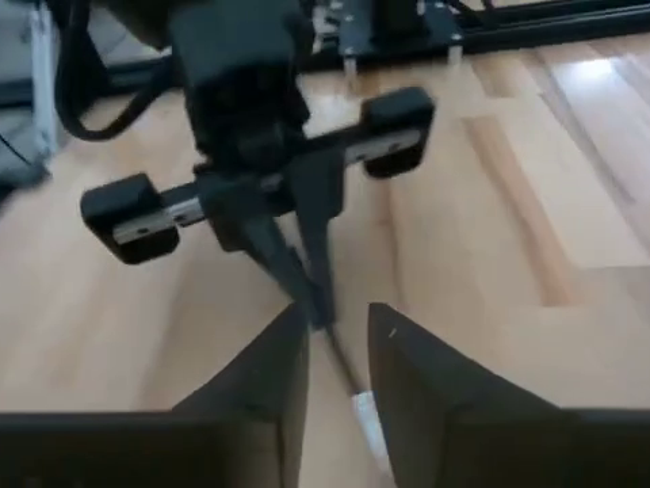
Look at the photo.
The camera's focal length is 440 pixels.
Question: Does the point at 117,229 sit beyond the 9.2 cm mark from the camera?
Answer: yes

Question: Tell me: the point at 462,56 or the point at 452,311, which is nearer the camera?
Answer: the point at 452,311

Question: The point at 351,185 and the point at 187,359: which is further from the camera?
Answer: the point at 351,185

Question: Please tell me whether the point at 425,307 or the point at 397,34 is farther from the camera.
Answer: the point at 397,34

